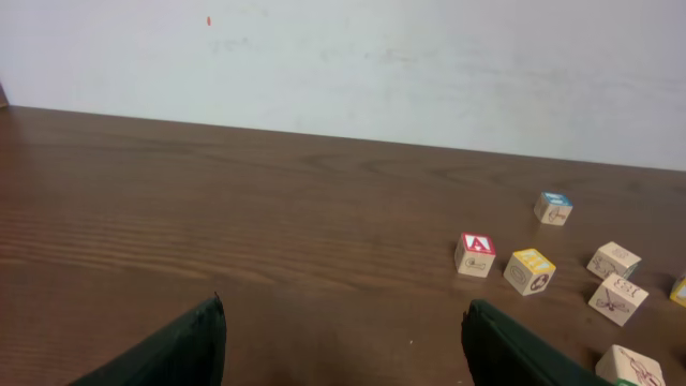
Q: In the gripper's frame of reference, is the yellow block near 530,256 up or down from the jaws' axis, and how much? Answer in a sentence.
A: The TCP, moving up or down in the end effector's frame to center on the yellow block near 530,256, needs to go 13.2 centimeters down.
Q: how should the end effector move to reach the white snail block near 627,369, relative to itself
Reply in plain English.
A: 20.1 centimeters right, 14.7 centimeters down and 9.4 centimeters forward in the hand's frame.
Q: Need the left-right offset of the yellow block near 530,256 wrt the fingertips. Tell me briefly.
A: Approximately 18.1 centimeters right.
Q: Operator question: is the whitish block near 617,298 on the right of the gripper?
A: Yes.
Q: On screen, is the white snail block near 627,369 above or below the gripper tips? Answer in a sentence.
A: In the image, the white snail block near 627,369 is below the gripper tips.
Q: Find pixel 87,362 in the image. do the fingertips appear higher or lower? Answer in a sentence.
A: In the image, the fingertips appear higher than pixel 87,362.
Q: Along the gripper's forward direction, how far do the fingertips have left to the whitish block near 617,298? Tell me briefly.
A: Looks like 16.6 centimeters.
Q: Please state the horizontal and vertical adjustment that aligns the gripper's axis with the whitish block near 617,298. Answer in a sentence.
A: The alignment correction needed for the whitish block near 617,298 in the gripper's own frame is 24.5 centimeters right and 14.8 centimeters down.
